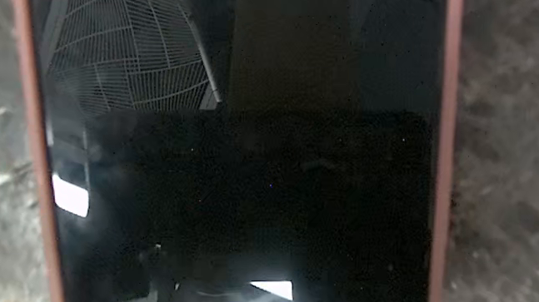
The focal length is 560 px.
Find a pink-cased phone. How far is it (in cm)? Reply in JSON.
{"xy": [243, 151], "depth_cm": 10.4}
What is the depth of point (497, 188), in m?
0.112
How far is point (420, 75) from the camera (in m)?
0.100
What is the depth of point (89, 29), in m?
0.099
